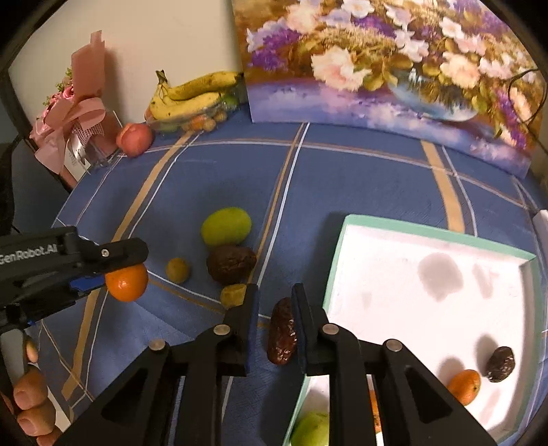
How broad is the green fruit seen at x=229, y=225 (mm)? Around 35 mm across.
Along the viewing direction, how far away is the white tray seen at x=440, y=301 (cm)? Close to 14.3 cm.
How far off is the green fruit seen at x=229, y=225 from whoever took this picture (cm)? Estimated at 19.1 cm.
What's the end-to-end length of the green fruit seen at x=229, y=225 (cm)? 4.9 cm.
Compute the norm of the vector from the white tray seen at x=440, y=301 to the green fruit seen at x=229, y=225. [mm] It comes to 215 mm.
